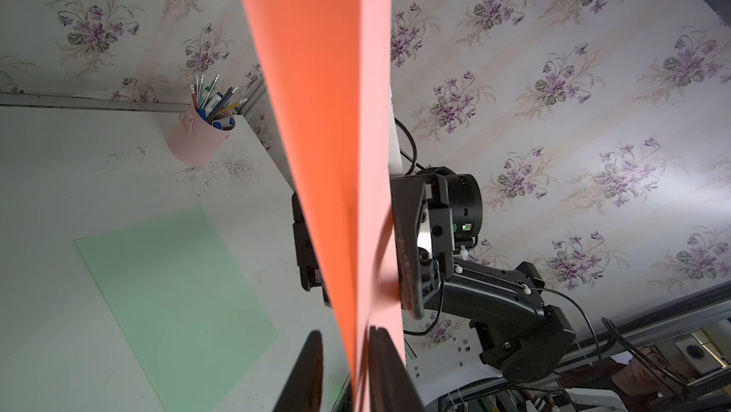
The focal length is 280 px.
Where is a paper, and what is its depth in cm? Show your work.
Position in the image: (198, 331)
Edges: (140, 223), (230, 388)
Span in pixels = √((230 - 140)² + (388 - 223)²) = 188 px
True span ≈ 29.5 cm
Depth = focal length · true span / span in pixels = 280 · 29.5 / 188 = 43.9 cm
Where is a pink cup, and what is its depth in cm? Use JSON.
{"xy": [195, 139], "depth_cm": 59.3}
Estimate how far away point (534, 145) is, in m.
0.666
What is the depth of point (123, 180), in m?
0.504
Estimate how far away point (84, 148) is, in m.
0.485
